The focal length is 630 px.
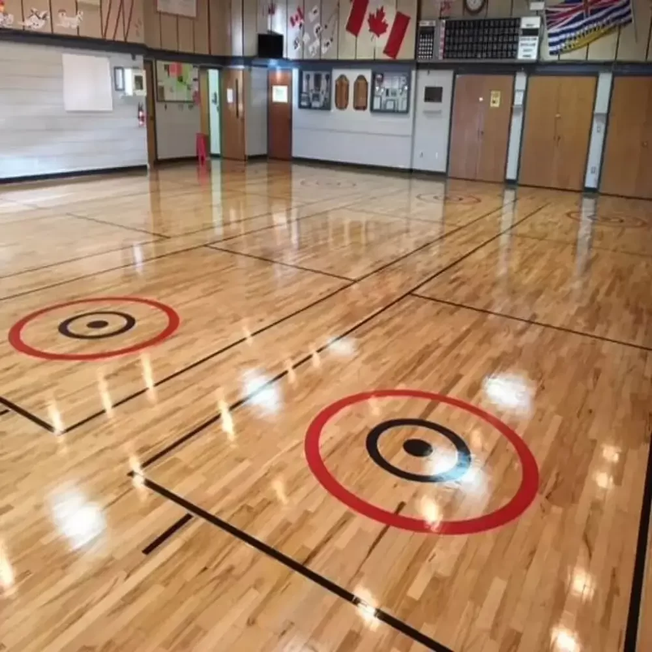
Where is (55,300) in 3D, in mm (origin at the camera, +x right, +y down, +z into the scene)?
(-2164, -201, 5039)

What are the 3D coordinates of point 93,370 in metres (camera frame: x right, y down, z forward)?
(-1.40, 0.27, 3.80)

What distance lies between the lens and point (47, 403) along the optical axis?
3.40m

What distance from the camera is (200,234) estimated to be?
7.57m

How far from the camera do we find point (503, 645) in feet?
6.59

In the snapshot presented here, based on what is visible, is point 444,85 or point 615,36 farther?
point 444,85

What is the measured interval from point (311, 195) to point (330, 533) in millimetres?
8813

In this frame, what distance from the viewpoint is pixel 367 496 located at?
8.99 feet

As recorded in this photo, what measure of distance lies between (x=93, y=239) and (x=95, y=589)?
566 centimetres

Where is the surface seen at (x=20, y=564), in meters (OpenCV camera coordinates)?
(-1.10, 0.86, 2.26)

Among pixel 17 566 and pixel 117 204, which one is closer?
pixel 17 566

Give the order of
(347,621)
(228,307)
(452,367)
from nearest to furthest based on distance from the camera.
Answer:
(347,621) < (452,367) < (228,307)

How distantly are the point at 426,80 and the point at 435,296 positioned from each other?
9.16 meters

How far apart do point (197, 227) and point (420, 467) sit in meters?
5.72

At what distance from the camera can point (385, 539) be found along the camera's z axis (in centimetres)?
248

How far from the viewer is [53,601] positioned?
2.11 metres

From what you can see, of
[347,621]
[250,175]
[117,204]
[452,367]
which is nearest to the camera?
[347,621]

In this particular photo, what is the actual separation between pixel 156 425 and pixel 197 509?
2.46ft

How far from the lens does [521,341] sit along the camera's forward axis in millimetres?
4535

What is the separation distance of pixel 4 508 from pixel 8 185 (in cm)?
986

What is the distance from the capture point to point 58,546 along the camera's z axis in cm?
236

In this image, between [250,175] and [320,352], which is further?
[250,175]

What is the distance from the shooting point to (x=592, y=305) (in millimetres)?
5406
